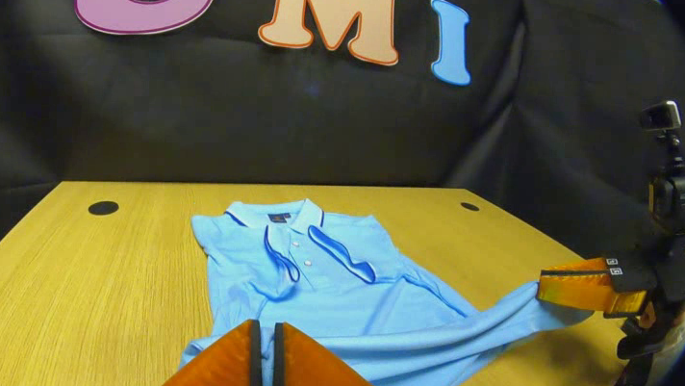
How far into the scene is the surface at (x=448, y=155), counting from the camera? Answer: I'd say 0.82 m.
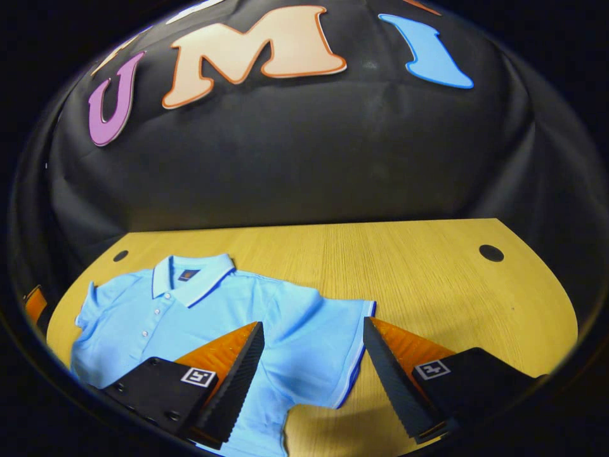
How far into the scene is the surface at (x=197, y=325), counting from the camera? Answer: I'd say 0.20 m.
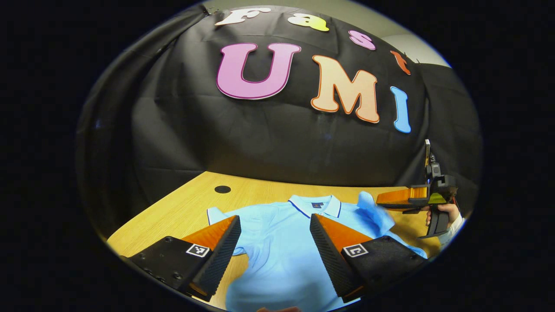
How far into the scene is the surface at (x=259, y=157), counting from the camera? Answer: I'd say 0.51 m.
